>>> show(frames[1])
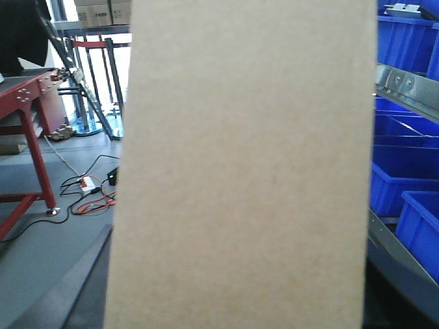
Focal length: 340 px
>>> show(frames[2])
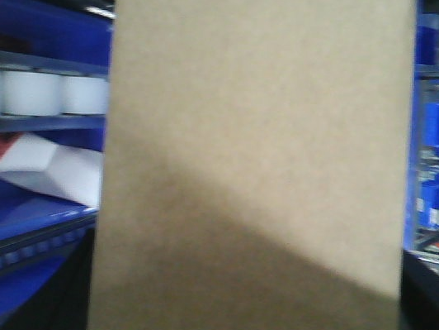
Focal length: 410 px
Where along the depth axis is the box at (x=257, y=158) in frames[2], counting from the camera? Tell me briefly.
Around 7.5 cm.

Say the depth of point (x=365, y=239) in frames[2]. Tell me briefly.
Roughly 7.8 cm.

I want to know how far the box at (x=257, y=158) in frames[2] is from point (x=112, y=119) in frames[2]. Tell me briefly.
approx 2.9 cm

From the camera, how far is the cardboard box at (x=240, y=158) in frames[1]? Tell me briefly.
Estimated at 7.1 cm.

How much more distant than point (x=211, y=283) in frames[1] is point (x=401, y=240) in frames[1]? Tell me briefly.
About 93.1 cm.

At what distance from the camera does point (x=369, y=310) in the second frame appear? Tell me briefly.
That's 7.7 cm.

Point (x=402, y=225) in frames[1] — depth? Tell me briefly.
Depth: 99.6 cm.

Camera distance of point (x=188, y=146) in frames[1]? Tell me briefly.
Looks like 7.2 cm.

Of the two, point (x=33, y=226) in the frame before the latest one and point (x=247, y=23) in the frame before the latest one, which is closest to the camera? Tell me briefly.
Point (x=247, y=23) in the frame before the latest one is closer.

